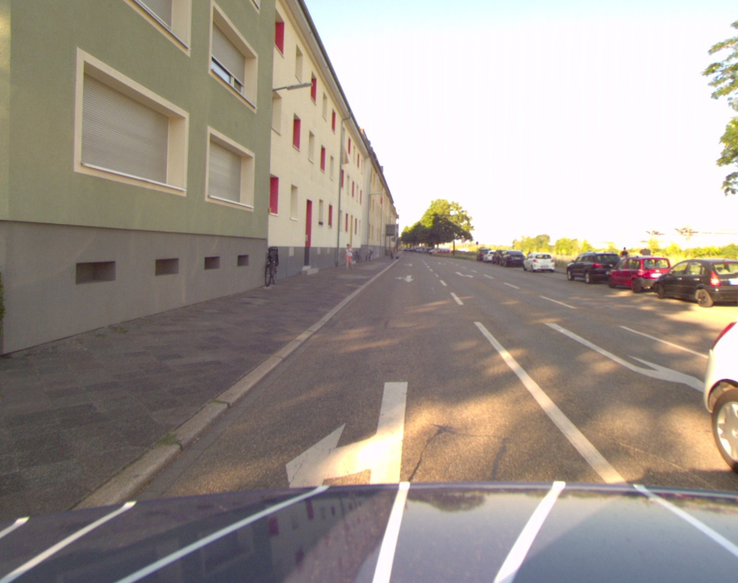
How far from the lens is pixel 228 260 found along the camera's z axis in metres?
12.3

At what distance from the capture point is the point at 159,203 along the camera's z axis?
8.75m

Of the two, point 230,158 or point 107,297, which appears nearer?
point 107,297

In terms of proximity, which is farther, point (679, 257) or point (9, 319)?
point (679, 257)

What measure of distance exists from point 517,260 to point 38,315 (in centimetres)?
3923

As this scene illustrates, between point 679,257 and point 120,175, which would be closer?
point 120,175

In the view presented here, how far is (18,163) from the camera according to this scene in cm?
574

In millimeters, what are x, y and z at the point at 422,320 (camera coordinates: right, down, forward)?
(1242, 623, 10265)

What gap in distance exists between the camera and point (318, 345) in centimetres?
812

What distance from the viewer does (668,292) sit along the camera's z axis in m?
15.5

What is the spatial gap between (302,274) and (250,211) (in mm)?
8060

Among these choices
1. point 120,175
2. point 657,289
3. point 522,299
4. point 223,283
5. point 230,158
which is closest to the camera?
point 120,175

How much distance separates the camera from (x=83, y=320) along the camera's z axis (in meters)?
7.14

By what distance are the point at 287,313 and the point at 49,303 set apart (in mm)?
5202

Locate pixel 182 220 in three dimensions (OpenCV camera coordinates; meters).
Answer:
(-3.78, -1.47, 9.65)

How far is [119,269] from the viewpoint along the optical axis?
308 inches

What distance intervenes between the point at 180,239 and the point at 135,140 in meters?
2.09

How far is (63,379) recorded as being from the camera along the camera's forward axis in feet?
18.8

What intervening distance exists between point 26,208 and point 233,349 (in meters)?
3.24

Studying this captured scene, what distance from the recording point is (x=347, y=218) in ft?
115

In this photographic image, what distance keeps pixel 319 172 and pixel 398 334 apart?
667 inches

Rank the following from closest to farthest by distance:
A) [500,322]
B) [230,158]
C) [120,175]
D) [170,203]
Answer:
[120,175] < [170,203] < [500,322] < [230,158]

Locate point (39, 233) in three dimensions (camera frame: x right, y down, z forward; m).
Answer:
(-4.17, -0.76, 6.15)
